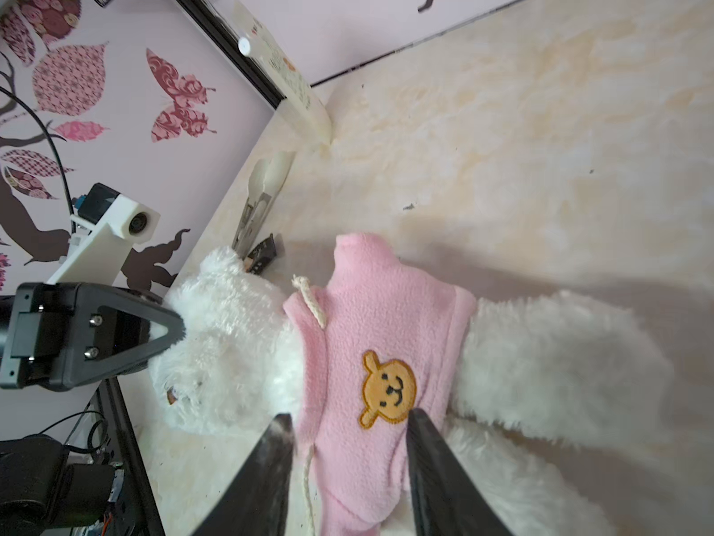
I need the actual distance from the pink hoodie @ [376, 334] to the surface at [235, 488], not the on-screen one. Use m. Just the number.
0.112

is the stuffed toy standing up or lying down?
it's lying down.

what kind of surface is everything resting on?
a cream, marble-patterned tabletop

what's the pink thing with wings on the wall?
a butterfly decoration

Estimate the camera's range to the pink hoodie @ [376, 334]. Use m. Just the number.
0.172

